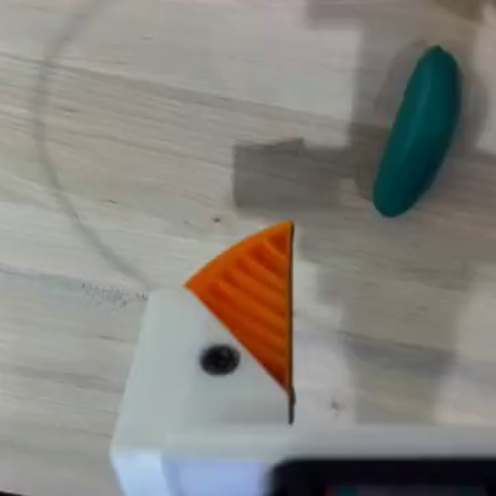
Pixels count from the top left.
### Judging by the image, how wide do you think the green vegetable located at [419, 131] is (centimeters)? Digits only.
3

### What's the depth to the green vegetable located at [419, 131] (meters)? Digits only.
0.27

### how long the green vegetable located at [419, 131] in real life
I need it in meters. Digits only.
0.09

